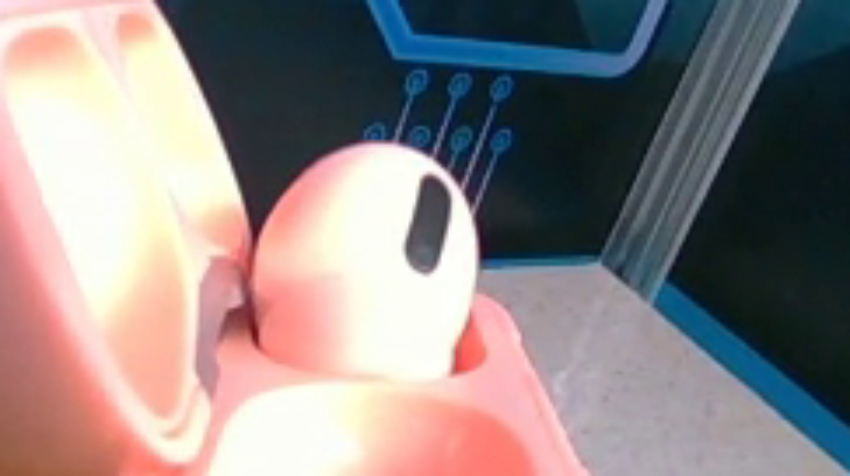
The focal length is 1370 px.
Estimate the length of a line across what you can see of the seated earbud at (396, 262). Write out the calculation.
Actual span ~ 1.5 cm
Edges: (253, 262), (477, 262)
Span in pixels = 477 - 253 = 224 px
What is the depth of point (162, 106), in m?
0.093
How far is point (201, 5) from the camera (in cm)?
74.7
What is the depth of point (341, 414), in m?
0.071
